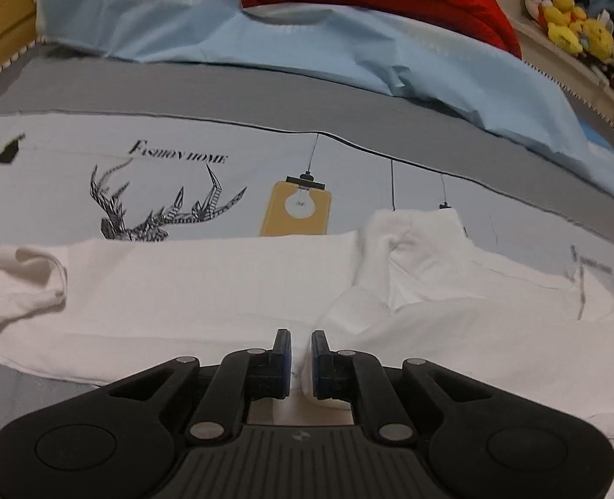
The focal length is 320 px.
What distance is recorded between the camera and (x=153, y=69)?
1.430 feet

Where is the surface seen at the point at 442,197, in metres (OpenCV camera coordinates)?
(0.160, -0.063, 0.356)

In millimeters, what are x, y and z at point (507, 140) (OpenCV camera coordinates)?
(351, -194, 466)

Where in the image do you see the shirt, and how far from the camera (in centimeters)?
[209, 285], 25.9 centimeters

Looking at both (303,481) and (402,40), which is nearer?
(303,481)

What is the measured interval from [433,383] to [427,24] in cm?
56.3

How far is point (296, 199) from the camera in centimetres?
32.0

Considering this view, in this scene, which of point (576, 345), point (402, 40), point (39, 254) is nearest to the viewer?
point (39, 254)

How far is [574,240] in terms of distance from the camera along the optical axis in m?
0.366

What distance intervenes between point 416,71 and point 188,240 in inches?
16.50

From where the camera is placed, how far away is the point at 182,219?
28.9 centimetres

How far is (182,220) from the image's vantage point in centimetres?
28.8

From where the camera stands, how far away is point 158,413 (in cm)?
6.2

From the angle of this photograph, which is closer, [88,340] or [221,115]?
[88,340]

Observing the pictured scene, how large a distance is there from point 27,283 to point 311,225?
28.9cm

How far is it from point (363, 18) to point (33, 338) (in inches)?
24.21

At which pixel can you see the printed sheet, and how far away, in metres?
(53, 186), 0.289 metres

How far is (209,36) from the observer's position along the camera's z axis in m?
0.457

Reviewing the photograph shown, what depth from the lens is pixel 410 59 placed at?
43.1cm
